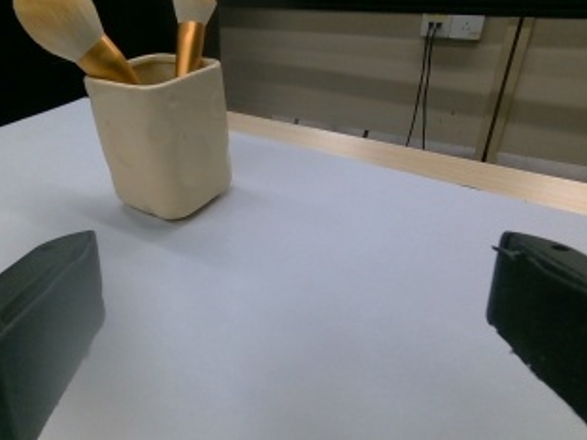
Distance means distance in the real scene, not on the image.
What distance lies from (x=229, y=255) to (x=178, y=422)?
12.0cm

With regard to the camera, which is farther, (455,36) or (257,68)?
(257,68)

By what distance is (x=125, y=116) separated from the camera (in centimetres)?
26.9

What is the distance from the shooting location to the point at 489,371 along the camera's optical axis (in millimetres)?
208

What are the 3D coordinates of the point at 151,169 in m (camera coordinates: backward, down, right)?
(-0.284, -0.036, -0.101)

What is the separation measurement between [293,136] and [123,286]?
0.308 meters

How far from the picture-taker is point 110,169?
313mm

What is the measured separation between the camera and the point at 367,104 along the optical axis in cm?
151.6

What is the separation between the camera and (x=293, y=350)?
21.7 cm

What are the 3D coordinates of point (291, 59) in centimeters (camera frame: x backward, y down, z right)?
(-156.9, -61.4, -1.0)

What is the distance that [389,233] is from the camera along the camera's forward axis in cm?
30.4

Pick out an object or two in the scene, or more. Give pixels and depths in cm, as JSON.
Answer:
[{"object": "cup", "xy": [163, 136], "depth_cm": 27.2}]

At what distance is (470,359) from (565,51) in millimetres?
1270

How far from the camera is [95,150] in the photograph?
0.438 metres

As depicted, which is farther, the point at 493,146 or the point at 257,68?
the point at 257,68

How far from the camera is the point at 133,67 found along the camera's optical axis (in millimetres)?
316

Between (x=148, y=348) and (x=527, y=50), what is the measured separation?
135.3 cm
